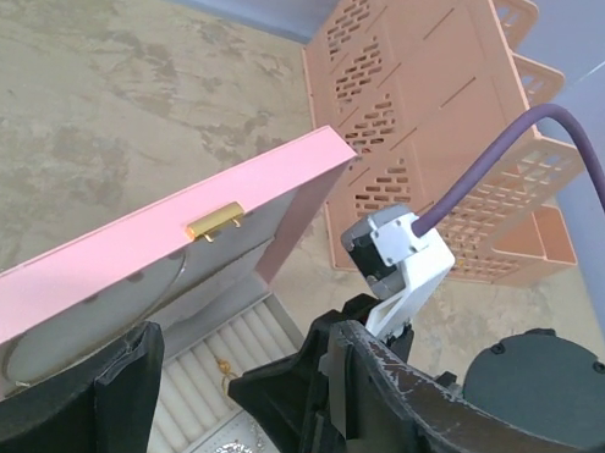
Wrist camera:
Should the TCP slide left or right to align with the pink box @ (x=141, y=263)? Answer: Left.
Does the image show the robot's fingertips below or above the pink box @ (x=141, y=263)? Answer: Below.
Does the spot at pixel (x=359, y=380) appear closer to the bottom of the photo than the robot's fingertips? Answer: Yes.
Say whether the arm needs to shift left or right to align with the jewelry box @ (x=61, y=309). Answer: Left.
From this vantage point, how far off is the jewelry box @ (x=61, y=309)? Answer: About 211 mm.
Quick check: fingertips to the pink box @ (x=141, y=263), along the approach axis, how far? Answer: About 70 mm.
